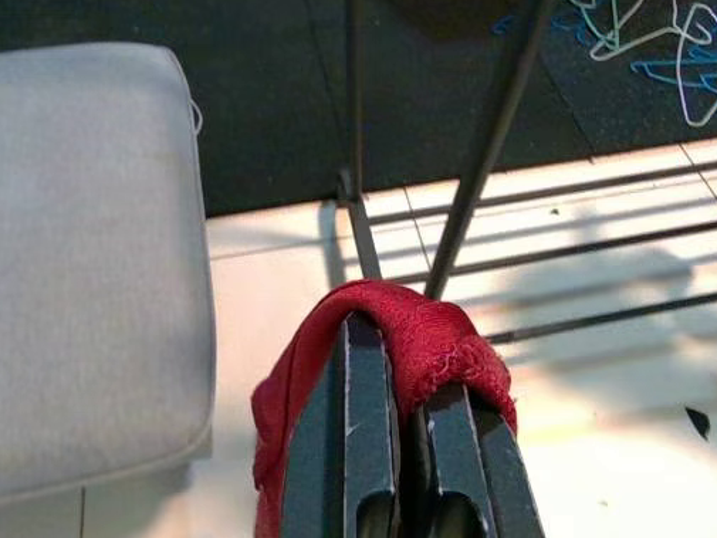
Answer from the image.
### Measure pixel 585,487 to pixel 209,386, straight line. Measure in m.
0.581 metres

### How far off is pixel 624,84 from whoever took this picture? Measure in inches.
48.8 inches

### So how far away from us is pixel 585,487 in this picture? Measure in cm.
83.3 centimetres

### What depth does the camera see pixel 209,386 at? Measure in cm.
53.9 centimetres

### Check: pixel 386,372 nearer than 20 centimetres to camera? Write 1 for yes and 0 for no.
1

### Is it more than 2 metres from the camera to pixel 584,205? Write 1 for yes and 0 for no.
0

